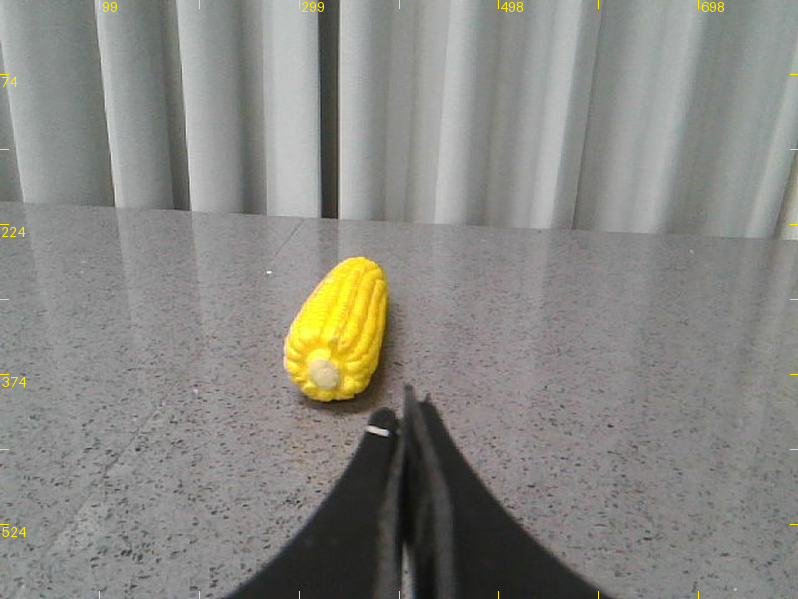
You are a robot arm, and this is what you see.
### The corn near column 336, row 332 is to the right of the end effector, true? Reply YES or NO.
NO

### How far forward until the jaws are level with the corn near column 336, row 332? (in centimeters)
18.4cm

